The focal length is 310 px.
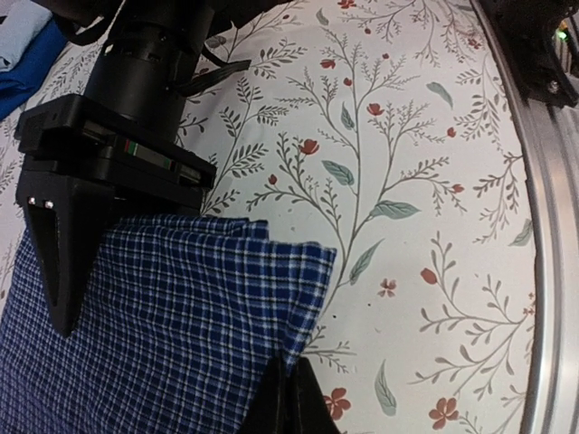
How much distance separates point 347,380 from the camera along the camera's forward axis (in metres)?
0.144

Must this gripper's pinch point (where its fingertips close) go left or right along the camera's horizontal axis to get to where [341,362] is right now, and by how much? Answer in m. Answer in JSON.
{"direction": "right", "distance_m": 0.028}

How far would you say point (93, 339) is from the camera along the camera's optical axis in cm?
13.8

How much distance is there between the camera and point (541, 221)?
16.0 cm

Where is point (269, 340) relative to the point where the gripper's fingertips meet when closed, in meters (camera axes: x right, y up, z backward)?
(-0.007, 0.006, -0.012)

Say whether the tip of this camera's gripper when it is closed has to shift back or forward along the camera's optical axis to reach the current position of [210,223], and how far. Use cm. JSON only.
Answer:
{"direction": "forward", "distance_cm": 3.2}

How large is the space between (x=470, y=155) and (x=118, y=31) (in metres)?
0.225

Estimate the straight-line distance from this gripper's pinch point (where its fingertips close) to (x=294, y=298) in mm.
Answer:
24

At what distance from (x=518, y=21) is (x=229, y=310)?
34.5cm

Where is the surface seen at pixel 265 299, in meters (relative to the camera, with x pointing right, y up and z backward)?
(-0.008, -0.030, -0.105)

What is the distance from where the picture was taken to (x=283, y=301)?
0.102 metres

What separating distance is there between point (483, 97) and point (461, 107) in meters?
0.028

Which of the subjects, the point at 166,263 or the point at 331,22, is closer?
the point at 166,263

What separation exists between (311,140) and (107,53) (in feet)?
0.438

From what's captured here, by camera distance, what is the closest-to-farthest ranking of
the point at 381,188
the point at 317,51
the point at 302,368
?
the point at 302,368
the point at 381,188
the point at 317,51

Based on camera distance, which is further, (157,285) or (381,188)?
(381,188)

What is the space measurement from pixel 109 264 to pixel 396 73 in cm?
23.4

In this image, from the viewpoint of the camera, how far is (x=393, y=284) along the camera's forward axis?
0.525 ft

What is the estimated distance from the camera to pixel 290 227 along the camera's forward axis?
17.8cm

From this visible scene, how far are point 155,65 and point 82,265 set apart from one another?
3.72 inches

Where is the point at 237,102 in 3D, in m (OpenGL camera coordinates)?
(-0.036, 0.081, -0.215)

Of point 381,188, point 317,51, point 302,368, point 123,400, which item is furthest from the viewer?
point 317,51

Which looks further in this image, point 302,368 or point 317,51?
point 317,51

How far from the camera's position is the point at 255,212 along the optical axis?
18.3 cm

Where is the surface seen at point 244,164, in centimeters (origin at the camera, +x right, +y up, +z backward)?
(-2.7, 3.1, -19.5)

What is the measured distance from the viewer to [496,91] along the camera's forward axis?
0.202 m

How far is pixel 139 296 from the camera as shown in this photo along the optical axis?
13.4cm
